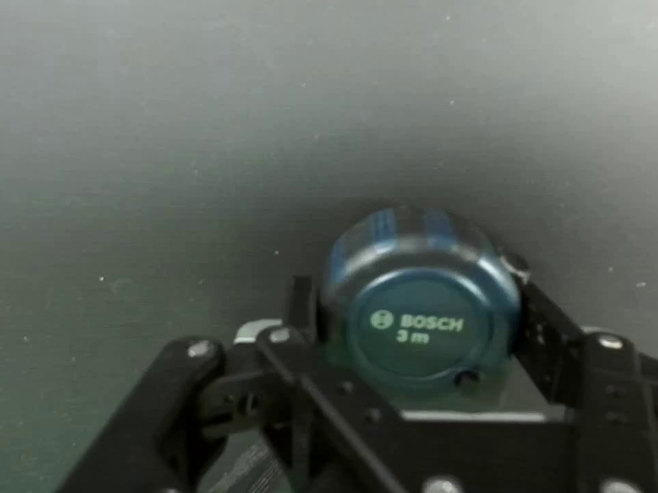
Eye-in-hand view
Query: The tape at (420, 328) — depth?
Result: 142 mm
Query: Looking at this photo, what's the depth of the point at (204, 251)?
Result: 184 mm
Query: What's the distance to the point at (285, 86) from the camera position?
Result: 161 mm
